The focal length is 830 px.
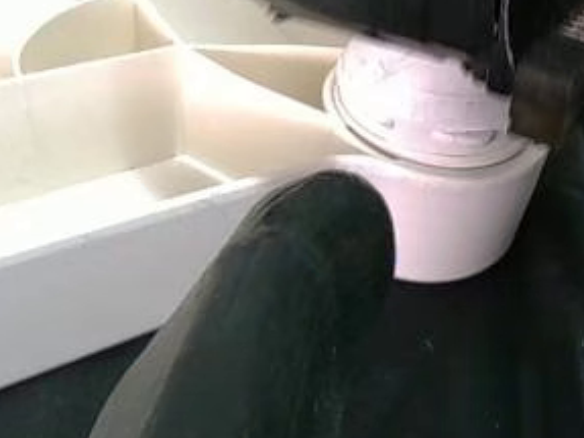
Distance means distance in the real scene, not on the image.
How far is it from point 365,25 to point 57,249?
0.064 m

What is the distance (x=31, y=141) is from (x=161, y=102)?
0.026 meters

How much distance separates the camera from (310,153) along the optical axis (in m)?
0.169

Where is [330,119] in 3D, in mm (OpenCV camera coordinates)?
(8, -19, 162)

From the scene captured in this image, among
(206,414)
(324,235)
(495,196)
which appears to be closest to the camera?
(206,414)

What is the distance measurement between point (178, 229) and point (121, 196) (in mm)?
34

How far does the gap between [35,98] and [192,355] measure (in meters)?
0.117

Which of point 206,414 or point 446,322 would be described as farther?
point 446,322

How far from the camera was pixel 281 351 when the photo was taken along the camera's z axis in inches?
2.63

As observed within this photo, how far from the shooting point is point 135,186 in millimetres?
184

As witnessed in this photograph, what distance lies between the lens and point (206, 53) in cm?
17.4

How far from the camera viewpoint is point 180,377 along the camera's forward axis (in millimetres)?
64

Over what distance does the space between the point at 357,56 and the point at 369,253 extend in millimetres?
69

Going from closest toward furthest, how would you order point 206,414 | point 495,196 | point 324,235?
point 206,414, point 324,235, point 495,196

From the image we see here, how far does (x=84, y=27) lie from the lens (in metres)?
0.191

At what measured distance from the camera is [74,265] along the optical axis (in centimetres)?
14.7

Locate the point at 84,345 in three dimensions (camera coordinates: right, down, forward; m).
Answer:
(-0.037, 0.023, 0.161)

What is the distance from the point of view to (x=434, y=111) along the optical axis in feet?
0.483

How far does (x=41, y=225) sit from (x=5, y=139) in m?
0.018

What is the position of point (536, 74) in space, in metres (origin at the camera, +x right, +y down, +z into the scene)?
(0.032, -0.019, 0.105)

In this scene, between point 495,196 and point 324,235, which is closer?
point 324,235

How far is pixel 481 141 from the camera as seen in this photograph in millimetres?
152

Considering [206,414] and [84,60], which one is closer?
[206,414]
